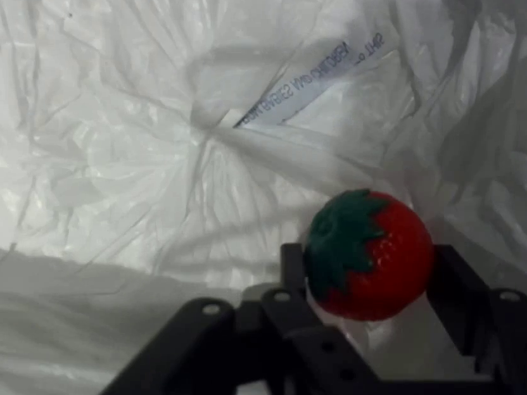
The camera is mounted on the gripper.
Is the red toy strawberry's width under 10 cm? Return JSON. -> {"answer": true}
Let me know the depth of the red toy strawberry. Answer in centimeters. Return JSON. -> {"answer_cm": 14.7}
